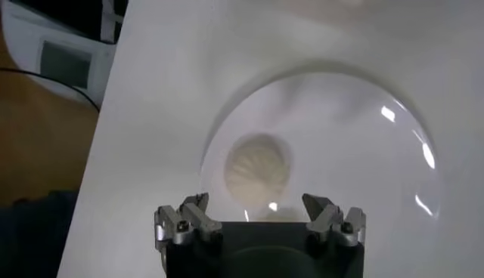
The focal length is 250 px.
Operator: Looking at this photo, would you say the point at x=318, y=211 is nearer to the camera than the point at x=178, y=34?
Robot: yes
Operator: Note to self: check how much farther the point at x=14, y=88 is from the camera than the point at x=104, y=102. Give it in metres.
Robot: 0.74
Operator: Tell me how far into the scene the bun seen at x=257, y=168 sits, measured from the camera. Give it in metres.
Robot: 0.34
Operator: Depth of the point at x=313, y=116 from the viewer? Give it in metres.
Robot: 0.34
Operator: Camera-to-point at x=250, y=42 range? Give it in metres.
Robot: 0.34
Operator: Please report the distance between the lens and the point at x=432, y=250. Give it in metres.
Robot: 0.35
